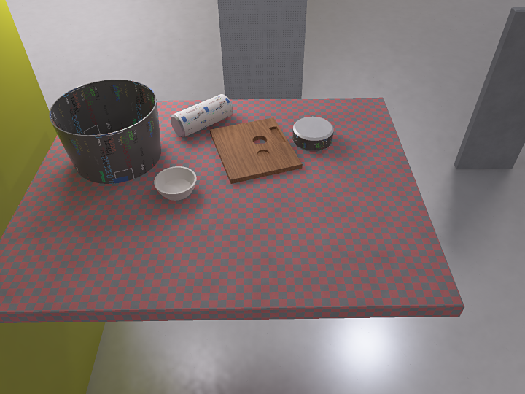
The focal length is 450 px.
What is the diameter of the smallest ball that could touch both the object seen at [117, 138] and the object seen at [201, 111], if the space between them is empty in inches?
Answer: about 1.5 inches
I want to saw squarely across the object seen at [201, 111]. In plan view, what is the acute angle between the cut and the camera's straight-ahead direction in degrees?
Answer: about 40°
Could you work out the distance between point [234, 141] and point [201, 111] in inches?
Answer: about 3.9 inches
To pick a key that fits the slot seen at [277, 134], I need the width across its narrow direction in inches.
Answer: about 0.7 inches
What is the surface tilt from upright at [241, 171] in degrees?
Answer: about 90°
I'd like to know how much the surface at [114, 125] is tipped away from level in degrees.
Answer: about 84°
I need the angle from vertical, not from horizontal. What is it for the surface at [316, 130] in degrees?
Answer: about 90°
